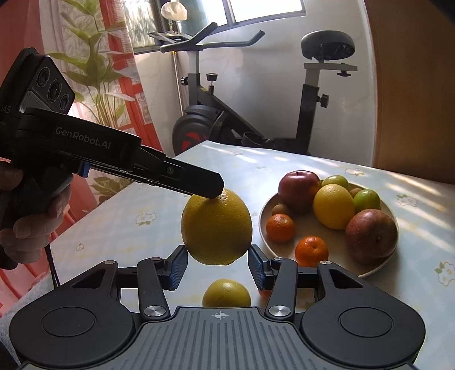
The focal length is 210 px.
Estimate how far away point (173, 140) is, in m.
1.258
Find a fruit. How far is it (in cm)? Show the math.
Position in the image: (217, 228)
Edges: (181, 235), (251, 222)
Span in the image = √((251 − 181)² + (235 − 222)²) = 71 px
True span ≈ 4.5 cm
Depth = focal length × true span / span in the image = 210 × 4.5 / 71 = 13.3 cm
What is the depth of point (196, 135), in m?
1.108
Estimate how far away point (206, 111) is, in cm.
99.0
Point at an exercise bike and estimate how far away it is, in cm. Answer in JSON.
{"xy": [209, 118], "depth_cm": 100.5}
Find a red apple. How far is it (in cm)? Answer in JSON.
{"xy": [299, 186], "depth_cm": 27.2}
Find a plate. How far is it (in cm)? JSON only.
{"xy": [307, 224], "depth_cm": 28.1}
